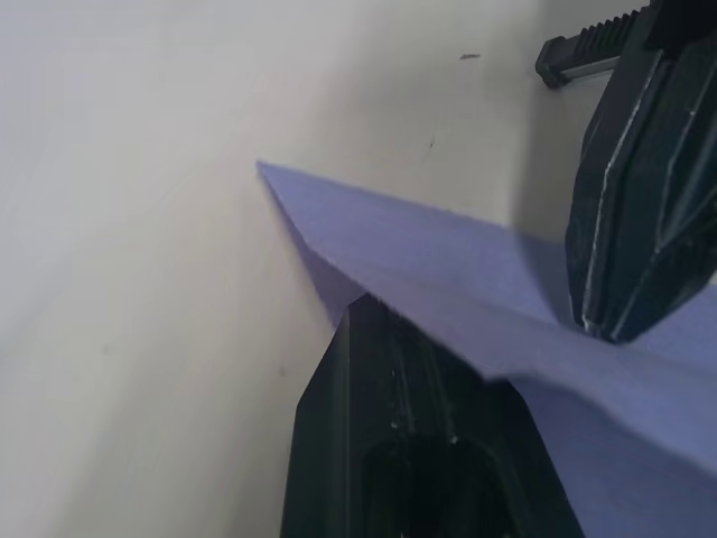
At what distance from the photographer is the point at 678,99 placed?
76 mm

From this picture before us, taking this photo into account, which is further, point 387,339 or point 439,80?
point 439,80

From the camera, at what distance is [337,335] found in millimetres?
71

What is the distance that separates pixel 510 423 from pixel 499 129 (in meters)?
0.099

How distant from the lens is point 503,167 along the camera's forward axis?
0.125 metres

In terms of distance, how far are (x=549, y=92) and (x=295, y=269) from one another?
0.321 ft

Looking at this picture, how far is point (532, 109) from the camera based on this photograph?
0.135 m

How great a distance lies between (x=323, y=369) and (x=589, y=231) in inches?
2.27

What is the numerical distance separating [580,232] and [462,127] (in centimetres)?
6.1

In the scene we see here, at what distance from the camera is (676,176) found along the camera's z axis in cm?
7.3

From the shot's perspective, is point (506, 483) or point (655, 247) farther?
point (655, 247)

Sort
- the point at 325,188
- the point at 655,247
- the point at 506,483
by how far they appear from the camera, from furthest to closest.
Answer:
the point at 325,188, the point at 655,247, the point at 506,483

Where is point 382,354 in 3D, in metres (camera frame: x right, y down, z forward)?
(0.003, 0.012, 0.064)

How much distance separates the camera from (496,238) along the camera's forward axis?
0.335ft

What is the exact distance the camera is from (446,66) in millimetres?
147

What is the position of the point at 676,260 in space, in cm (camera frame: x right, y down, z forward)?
(5.5, -0.1, 7.6)

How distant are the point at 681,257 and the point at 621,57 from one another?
0.047m

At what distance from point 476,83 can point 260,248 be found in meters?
0.088

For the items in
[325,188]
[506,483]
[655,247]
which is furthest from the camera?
[325,188]

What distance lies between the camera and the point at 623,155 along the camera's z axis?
8.1 centimetres

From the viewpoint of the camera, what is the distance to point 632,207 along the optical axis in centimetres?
7.8

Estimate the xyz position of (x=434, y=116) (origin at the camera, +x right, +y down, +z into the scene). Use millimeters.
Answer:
(23, -48, 138)
